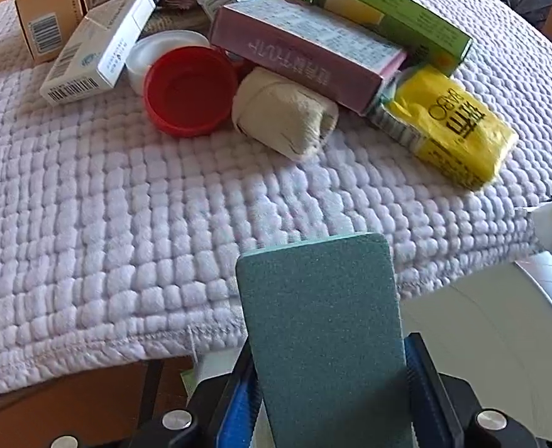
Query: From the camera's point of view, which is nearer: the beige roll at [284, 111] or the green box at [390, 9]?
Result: The nearer one is the beige roll.
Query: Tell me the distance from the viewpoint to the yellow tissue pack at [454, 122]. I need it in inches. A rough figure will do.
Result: Close to 7 inches.
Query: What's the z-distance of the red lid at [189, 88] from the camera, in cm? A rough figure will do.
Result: Maybe 19 centimetres.
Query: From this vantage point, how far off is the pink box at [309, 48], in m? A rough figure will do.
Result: The depth is 0.15 metres.
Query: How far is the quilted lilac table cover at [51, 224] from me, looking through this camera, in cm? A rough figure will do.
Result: Approximately 15 centimetres.
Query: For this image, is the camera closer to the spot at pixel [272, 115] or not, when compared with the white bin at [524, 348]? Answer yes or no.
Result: Yes
